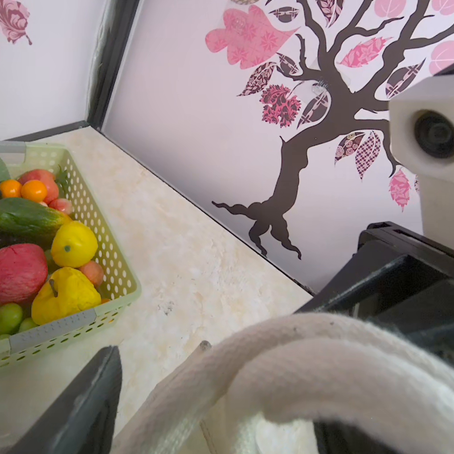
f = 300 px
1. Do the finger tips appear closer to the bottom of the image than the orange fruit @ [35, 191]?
yes
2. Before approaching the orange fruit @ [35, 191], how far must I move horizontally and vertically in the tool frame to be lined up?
250 mm left / 106 mm down
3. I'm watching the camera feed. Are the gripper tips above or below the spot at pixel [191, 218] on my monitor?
below
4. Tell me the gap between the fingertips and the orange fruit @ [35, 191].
427 mm
